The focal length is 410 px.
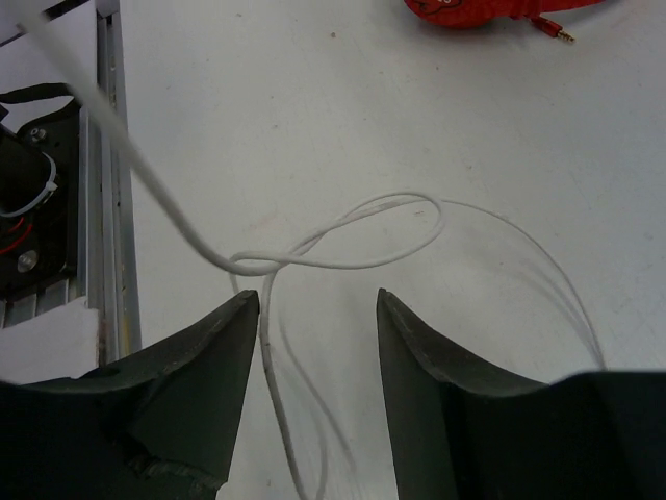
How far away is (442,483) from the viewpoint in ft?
0.238

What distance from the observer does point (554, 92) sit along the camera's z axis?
0.268 m

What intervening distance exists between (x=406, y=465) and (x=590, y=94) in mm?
271

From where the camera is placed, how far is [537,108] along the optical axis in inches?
10.49

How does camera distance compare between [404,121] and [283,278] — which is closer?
[283,278]

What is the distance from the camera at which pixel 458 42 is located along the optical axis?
311 mm

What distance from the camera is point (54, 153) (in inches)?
15.03

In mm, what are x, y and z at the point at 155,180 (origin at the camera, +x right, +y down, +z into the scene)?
(-146, -62, 333)

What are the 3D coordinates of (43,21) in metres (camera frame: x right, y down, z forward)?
(-0.362, -0.293, 0.504)

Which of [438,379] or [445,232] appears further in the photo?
[445,232]

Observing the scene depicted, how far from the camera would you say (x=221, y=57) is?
1.264 feet

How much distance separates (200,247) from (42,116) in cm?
26.4

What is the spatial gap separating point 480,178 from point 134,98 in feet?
1.110

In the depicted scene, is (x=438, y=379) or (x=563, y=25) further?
(x=563, y=25)

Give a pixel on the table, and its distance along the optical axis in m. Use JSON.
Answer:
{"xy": [343, 234], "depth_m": 0.266}

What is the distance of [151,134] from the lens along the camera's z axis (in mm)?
366

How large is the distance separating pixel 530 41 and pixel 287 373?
28.6 centimetres

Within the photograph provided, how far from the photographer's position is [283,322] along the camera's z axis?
9.92 inches
